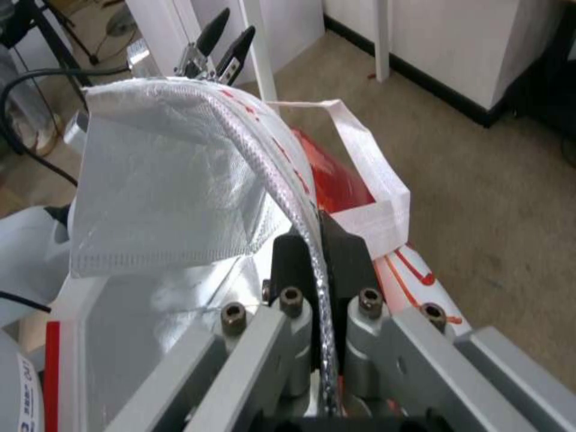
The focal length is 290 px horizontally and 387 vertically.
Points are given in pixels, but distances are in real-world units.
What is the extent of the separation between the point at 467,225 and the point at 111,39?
2.556 metres

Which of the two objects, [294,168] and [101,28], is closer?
[294,168]

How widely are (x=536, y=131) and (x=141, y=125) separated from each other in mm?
1201

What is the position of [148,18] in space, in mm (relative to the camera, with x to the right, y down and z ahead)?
(-639, -688, 1311)

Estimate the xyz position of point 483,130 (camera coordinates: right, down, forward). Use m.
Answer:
(0.682, -0.232, 0.999)

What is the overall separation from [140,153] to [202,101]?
9.0cm

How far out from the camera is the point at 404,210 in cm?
19.5

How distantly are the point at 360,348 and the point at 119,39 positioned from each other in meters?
2.646

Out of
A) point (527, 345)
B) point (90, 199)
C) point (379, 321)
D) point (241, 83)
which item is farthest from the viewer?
point (241, 83)

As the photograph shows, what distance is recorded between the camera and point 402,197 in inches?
7.71

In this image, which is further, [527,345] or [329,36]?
[329,36]

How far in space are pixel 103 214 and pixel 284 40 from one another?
4.510 feet

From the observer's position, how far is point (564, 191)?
0.837m

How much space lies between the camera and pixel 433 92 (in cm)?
112.6

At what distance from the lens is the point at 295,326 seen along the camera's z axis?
91 mm

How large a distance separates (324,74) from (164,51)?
0.747m

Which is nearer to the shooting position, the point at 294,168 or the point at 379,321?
the point at 379,321

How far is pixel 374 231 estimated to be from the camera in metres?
0.179

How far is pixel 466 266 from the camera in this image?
0.810 meters

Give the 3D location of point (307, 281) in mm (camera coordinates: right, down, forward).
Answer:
(7, 17, 105)

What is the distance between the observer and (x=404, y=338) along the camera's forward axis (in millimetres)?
76

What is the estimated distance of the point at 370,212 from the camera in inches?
7.15

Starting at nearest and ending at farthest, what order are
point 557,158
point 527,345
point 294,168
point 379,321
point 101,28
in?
point 379,321 → point 294,168 → point 527,345 → point 557,158 → point 101,28
